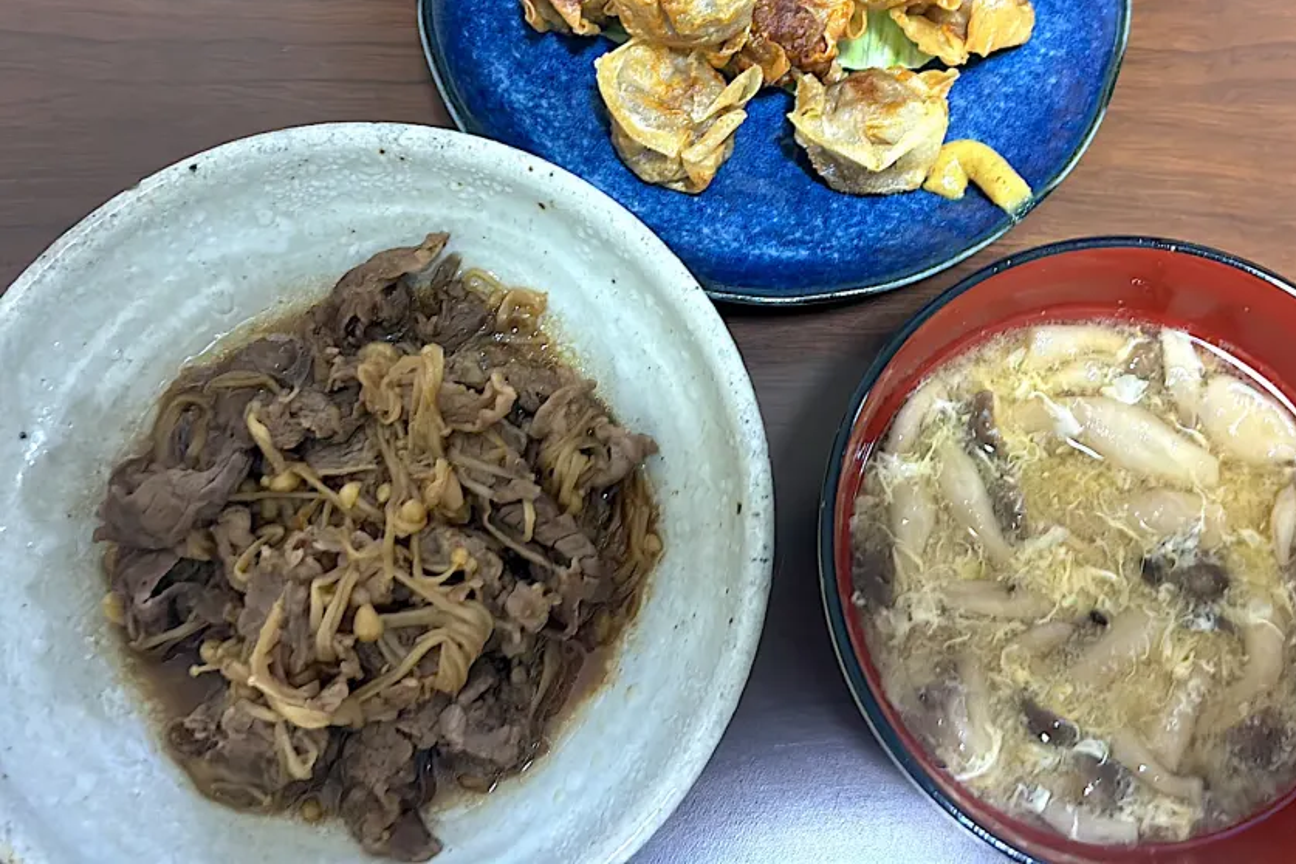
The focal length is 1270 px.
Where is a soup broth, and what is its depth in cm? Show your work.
Pixel: (1112, 579)
Opposite edges: (926, 380), (1293, 779)
Apparent span = sqrt((1293 - 926)**2 + (779 - 380)**2) = 542 px
Real span ~ 10.3 cm
Depth = focal length * real span / apparent span = 1270 * 10.3 / 542 = 24.1 cm
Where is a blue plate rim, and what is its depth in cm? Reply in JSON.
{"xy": [761, 296], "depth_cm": 26.8}
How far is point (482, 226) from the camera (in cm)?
25.5
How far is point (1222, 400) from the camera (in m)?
0.252
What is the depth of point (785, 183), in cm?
28.2
